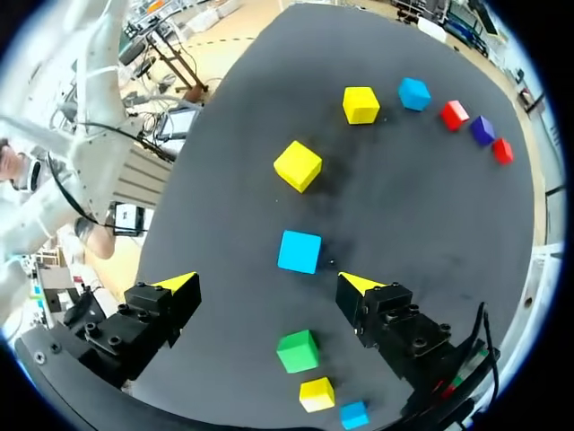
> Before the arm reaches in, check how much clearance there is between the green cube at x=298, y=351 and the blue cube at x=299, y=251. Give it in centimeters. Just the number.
6.0
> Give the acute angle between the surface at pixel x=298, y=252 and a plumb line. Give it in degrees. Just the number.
89
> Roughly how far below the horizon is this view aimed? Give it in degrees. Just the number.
79
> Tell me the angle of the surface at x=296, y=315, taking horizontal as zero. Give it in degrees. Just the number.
0
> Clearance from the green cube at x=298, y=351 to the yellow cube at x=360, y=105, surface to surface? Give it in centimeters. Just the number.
21.0
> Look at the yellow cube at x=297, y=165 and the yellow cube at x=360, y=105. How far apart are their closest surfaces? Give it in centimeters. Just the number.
6.5
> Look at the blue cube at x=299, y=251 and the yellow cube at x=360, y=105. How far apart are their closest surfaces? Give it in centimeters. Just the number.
12.5
